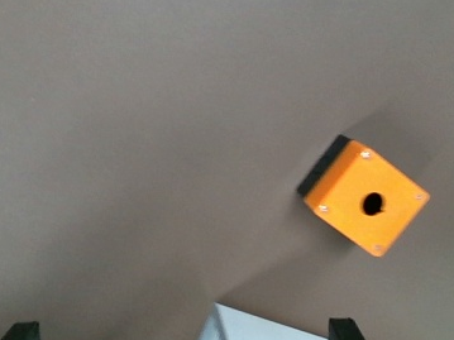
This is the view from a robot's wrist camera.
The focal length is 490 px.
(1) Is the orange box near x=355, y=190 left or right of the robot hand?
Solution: I'm going with right.
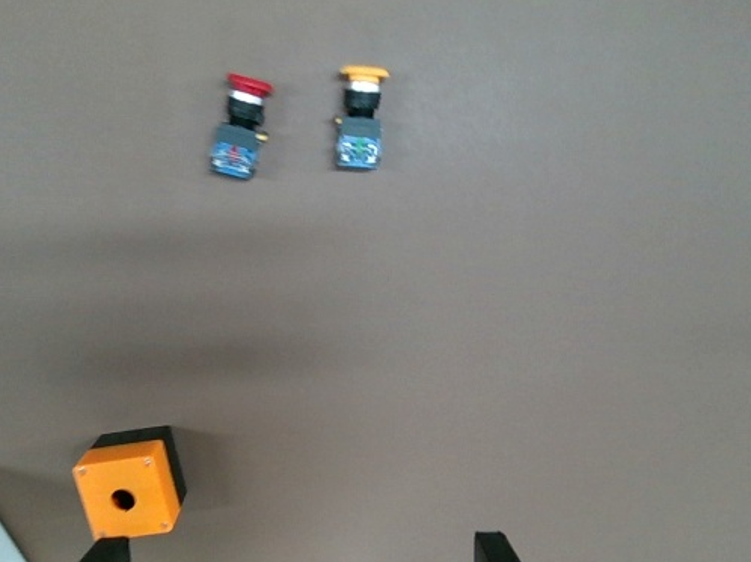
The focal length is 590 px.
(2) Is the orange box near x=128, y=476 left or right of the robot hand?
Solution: I'm going with left.
